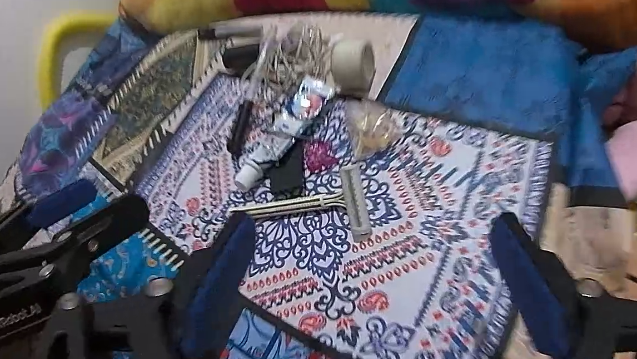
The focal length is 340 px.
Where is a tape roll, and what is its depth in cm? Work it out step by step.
Pixel: (353, 64)
Edge pixels: (329, 66), (375, 71)
Span in pixels = √((375 − 329)² + (71 − 66)²) = 46 px
Real span ≈ 3.7 cm
Depth = focal length × real span ÷ span in pixels = 340 × 3.7 ÷ 46 = 27.3 cm
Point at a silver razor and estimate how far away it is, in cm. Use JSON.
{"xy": [325, 203], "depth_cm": 21.7}
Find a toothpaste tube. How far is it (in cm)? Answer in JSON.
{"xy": [283, 139], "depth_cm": 24.6}
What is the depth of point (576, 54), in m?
0.284
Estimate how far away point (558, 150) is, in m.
0.201
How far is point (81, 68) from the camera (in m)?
0.524
